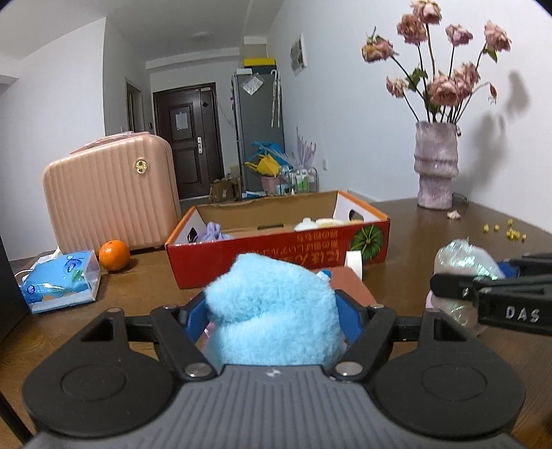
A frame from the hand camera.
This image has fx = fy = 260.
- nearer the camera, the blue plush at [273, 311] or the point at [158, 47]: The blue plush at [273, 311].
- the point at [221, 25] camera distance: 2.66 metres.
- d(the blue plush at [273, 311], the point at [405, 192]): 1.13 metres.
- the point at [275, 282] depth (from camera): 0.13 metres.
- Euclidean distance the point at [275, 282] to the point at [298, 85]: 2.46 metres.
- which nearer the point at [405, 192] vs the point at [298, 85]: The point at [405, 192].
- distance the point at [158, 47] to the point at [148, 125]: 1.36 metres.
